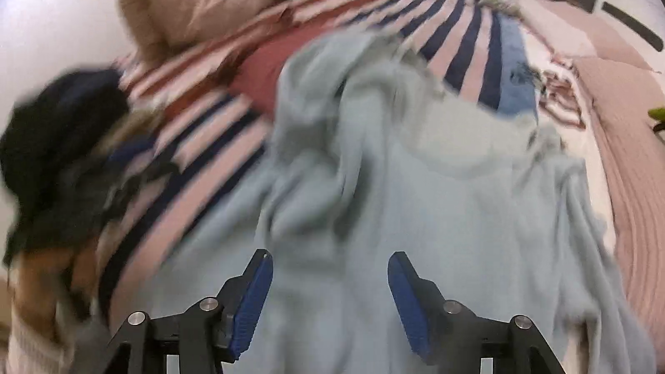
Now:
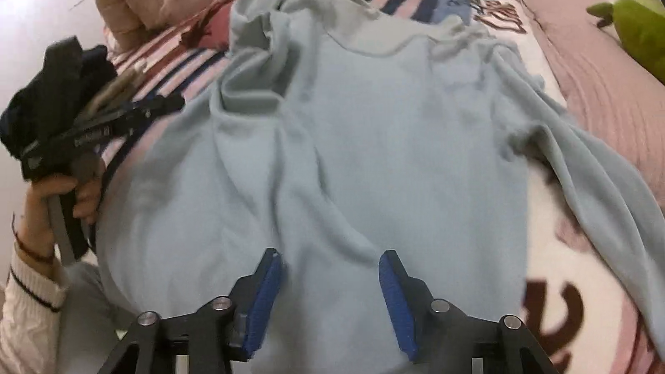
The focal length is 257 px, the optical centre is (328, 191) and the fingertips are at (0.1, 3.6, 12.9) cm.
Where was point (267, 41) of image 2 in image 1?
[326, 137]
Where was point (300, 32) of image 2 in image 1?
[367, 131]
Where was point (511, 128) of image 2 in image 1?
[569, 305]
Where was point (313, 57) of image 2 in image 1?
[382, 173]
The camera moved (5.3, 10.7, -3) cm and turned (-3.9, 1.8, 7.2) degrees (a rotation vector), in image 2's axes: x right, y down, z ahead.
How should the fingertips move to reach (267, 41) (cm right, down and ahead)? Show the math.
Same point in image 1: (326, 137)
Lens distortion: too large to triangulate
Depth ≈ 22.3 cm
Right of the camera ≈ -6.1 cm
Down from the camera ≈ -15.2 cm
Offset = (right, down, depth) - fingertips = (-6.1, -15.2, 22.3) - (0.1, 3.6, 12.9) = (-6.2, -18.8, 9.4) cm
If I closed now, would that point be between the fingertips? no
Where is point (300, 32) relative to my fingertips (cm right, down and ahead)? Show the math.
Same point in image 1: (367, 131)
Lens distortion: too large to triangulate
Depth ≈ 24.9 cm
Right of the camera ≈ -3.1 cm
Down from the camera ≈ -17.9 cm
Offset = (right, down, depth) - fingertips = (-3.1, -17.9, 24.9) - (0.1, 3.6, 12.9) = (-3.2, -21.5, 12.0) cm
If I closed now, would that point be between the fingertips? no
